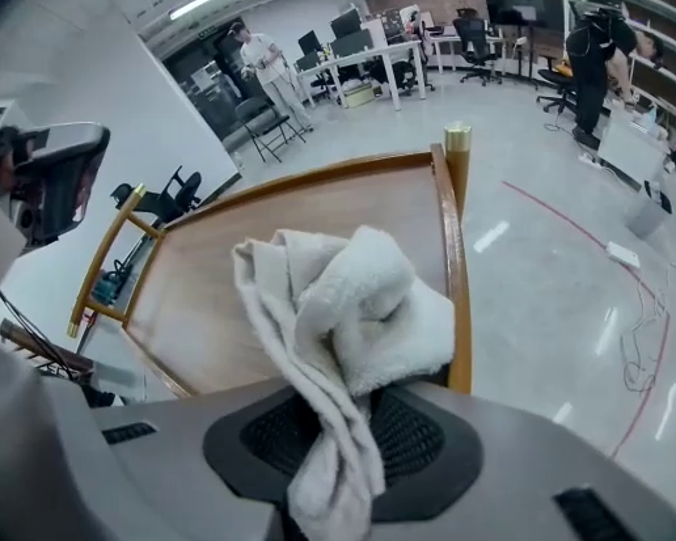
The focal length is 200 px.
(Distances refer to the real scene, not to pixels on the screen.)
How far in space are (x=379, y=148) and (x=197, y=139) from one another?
2226mm

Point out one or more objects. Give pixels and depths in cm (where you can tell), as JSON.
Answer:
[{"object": "cloth", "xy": [350, 305]}, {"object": "gold post", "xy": [457, 146], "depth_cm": 15.0}]

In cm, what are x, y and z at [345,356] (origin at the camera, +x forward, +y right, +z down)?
(8.6, 0.3, 4.0)

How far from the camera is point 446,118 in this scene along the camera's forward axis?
5.110 ft

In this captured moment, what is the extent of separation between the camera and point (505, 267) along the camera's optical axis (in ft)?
2.322

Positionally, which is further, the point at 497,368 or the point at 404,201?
the point at 497,368

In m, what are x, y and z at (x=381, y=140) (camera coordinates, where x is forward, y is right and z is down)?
(1.640, 0.395, -1.211)

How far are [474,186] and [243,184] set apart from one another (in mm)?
2454

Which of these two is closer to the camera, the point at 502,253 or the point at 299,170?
the point at 502,253

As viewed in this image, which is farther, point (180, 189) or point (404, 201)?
point (180, 189)

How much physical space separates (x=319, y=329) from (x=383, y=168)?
210mm

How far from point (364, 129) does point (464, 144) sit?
2.298 metres

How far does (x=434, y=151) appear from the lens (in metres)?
0.182

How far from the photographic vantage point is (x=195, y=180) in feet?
5.867

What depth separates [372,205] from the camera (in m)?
0.201

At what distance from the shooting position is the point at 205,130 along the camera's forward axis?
77.05 inches

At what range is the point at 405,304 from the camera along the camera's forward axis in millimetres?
88

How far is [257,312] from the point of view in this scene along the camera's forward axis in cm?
9.0
